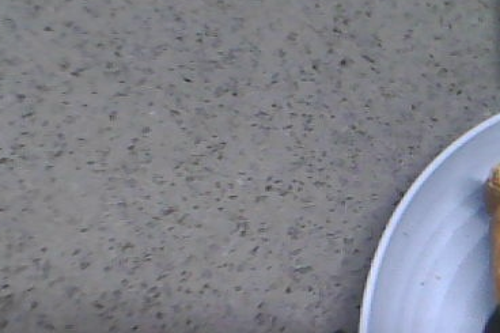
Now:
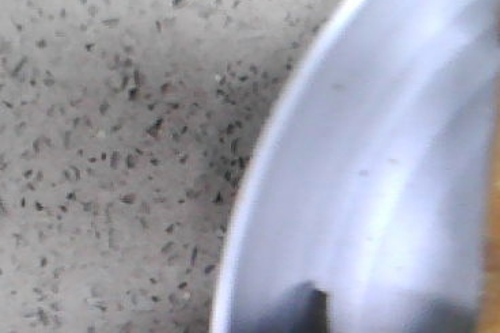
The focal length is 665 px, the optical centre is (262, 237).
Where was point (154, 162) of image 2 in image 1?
[254, 266]
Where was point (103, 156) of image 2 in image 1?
[227, 263]
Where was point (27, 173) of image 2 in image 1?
[185, 270]
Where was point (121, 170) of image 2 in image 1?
[236, 270]
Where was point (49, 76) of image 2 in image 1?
[199, 222]
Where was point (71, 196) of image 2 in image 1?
[208, 283]
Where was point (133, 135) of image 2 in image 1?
[243, 252]
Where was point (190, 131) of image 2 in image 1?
[275, 250]
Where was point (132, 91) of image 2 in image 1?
[243, 230]
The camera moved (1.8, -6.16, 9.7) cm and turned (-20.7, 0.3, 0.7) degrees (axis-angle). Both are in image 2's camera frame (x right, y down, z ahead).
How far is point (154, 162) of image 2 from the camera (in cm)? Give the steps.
In image 1: (254, 266)
Lens distortion: small
Corrected for the turn = (254, 266) rotated by (20.7, -0.3, -0.7) degrees = (249, 18)
Parallax in y = 18 - 162 = -144 px
Pixels from centre = 18 - 237 = -219 px
Depth = (focal length × move down - pixels from centre × move ahead) / parallax = (665 × (-6.16) - (-219) × 9.7) / (-144) = (-4096.4 - (-2124.3)) / (-144) = -1972.1 / (-144) = 13.7 cm
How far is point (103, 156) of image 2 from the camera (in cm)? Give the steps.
In image 1: (227, 263)
Lens distortion: small
Corrected for the turn = (227, 263) rotated by (20.7, -0.3, -0.7) degrees = (220, 15)
Parallax in y = 15 - 156 = -141 px
Pixels from centre = 15 - 237 = -222 px
Depth = (focal length × move down - pixels from centre × move ahead) / parallax = (665 × (-6.16) - (-222) × 9.7) / (-141) = (-4096.4 - (-2153.4)) / (-141) = -1943 / (-141) = 13.8 cm
